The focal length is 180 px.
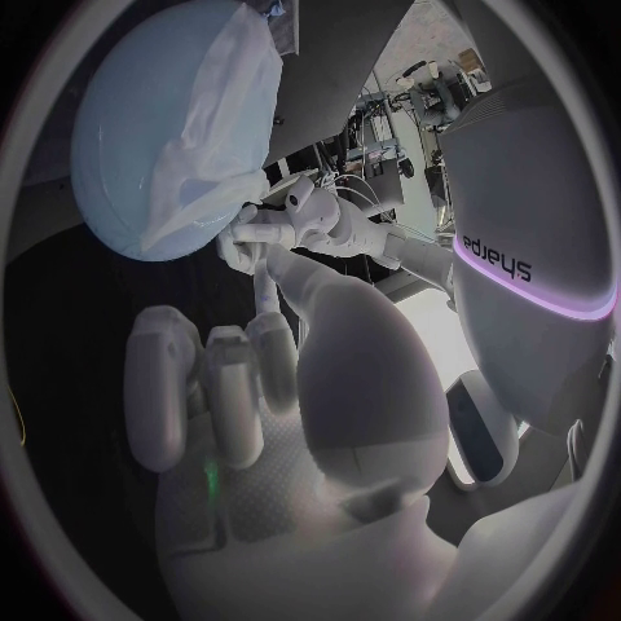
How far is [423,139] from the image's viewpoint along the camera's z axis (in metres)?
2.04

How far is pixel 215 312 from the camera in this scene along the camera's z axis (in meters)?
0.99

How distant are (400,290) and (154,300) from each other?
3.34 m

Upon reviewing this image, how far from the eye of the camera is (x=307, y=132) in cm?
44.0

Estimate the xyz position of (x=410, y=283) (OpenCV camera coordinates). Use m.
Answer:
(1.915, -0.379, 2.816)

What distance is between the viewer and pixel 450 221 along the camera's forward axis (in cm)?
224.6

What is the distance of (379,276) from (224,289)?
9.838 ft

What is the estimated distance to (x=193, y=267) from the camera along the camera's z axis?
861 millimetres

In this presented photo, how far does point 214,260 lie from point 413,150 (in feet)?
10.90

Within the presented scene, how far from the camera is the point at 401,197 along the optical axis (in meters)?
1.30

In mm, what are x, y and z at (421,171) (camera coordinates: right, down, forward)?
(2032, -1950, 2292)

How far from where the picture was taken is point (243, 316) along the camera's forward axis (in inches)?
51.87

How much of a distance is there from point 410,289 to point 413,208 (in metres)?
1.16

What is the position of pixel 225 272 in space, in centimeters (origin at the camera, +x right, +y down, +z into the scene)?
(-58.0, -22.1, 118.7)

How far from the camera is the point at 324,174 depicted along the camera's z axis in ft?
4.22

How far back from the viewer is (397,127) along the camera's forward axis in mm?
2044

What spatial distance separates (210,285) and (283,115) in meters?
0.90

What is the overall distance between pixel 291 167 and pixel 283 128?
1295mm
